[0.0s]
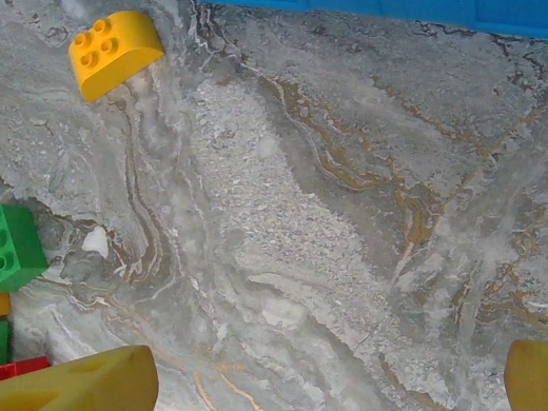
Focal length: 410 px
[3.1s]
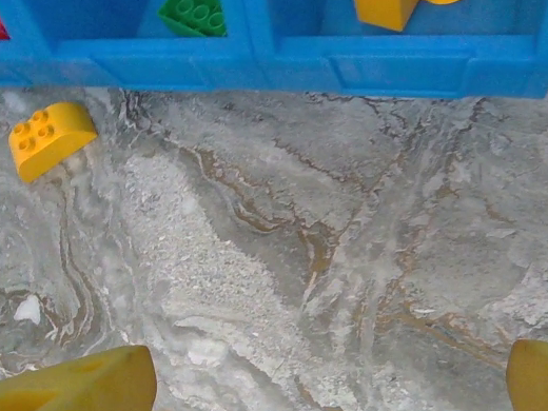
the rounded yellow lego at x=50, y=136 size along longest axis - 6 centimetres.
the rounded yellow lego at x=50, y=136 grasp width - 4 centimetres.
